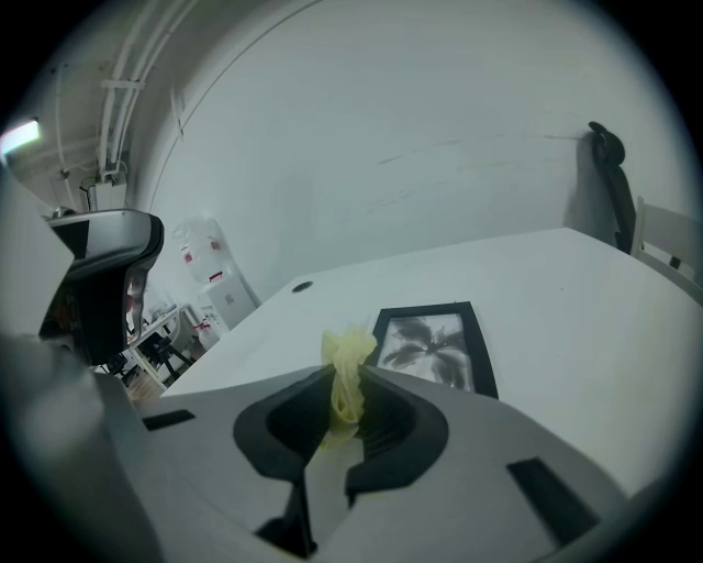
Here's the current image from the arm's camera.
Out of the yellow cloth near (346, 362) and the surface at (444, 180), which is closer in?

the yellow cloth near (346, 362)

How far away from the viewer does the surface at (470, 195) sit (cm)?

roughly 49.7 cm

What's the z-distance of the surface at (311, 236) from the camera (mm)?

roughly 783 mm

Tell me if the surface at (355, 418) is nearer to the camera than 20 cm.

yes

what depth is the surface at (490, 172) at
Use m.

roughly 0.432 m

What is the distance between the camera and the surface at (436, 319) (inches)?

roughly 6.8 in

